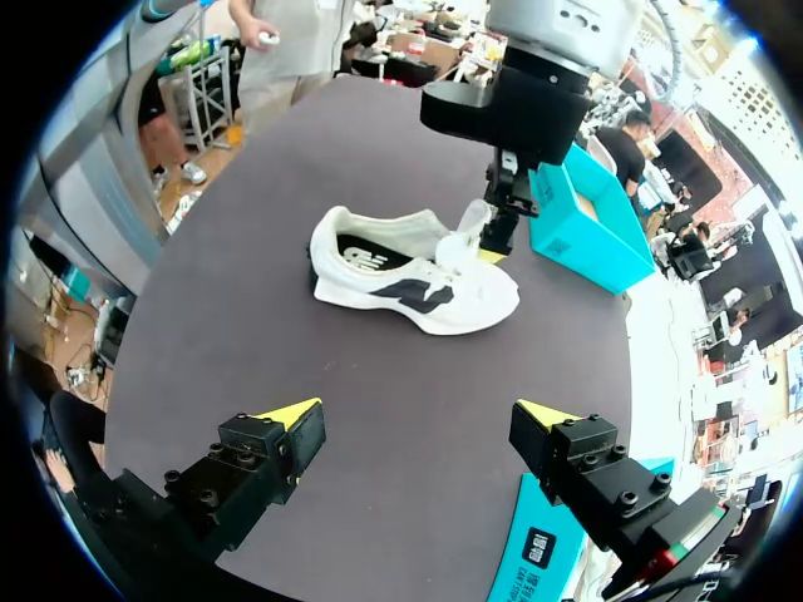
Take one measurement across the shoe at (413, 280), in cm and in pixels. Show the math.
Actual size ≈ 13.9 cm
Opposite edges: (411, 215), (416, 325)
Apparent size = √((416 - 411)² + (325 - 215)²) = 110 px
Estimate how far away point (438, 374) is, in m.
0.341
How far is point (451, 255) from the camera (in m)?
0.275
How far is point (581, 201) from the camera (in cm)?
66.0
